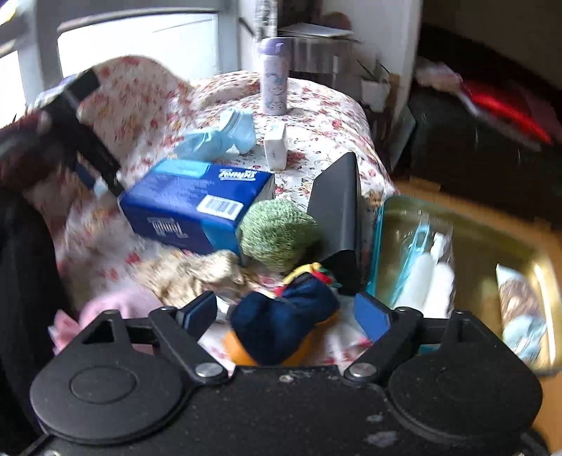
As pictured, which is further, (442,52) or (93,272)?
(442,52)

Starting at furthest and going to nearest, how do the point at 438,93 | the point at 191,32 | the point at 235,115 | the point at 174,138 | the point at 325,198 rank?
the point at 191,32 > the point at 438,93 > the point at 174,138 > the point at 235,115 > the point at 325,198

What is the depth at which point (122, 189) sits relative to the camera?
294 millimetres

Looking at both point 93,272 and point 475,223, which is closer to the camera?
point 93,272

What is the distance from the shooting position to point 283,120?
528 mm

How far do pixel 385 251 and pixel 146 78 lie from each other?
0.59 m

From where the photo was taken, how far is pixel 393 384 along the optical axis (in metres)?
0.05

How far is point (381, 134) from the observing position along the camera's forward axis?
1.17m

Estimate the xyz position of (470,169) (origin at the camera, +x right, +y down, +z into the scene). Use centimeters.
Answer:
(76.3, -26.2, 87.9)

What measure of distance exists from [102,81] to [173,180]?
13.50 inches

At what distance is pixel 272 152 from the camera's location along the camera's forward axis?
1.195ft

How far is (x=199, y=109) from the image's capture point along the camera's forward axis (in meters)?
0.60

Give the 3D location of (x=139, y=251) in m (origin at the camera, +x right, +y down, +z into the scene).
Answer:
(-0.168, 0.022, 0.264)

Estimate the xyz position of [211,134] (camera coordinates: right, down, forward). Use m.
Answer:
(-0.113, -0.146, 0.361)

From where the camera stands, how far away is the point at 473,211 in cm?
95.0

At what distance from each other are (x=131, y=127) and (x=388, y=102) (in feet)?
3.63

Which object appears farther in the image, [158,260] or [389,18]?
[389,18]

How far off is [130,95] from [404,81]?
45.63 inches

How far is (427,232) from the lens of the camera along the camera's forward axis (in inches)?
11.50

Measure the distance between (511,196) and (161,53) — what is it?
203.1cm

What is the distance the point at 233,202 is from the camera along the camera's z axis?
0.769 ft

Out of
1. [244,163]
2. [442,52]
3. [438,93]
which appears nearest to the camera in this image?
[244,163]

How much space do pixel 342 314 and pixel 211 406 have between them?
190 mm
